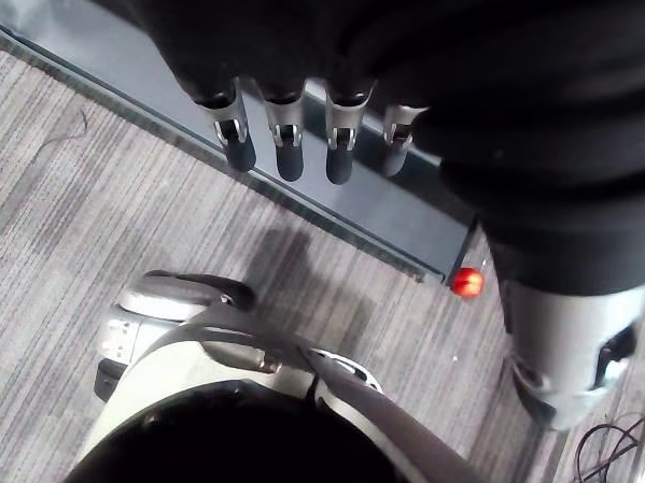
Would pixel (320,320) be farther from the viewpoint than pixel (85,5)? (yes/no) -> Yes.
Would you say pixel (88,130) is behind pixel (218,34), depth-wise, from the camera's view? (yes/no) -> Yes.
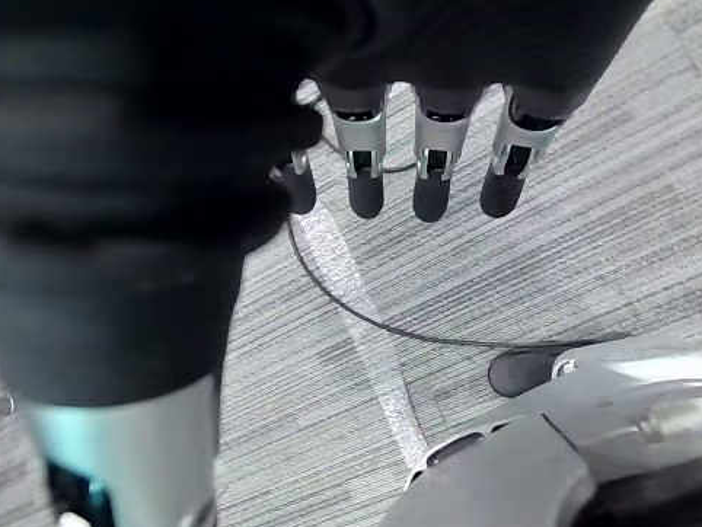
Would pixel (533,18) be farther from the viewpoint than pixel (554,245)? (yes/no) -> No.
Would you say pixel (513,219) is behind pixel (536,18), depth-wise, from the camera's view? (yes/no) -> Yes.
